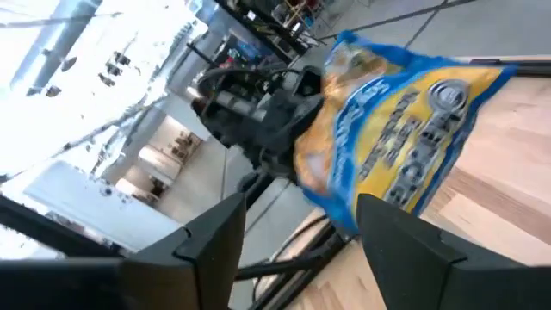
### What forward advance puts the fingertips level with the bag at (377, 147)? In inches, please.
Approx. 2.5 in.

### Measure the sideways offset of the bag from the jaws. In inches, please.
Right by 2.0 in.

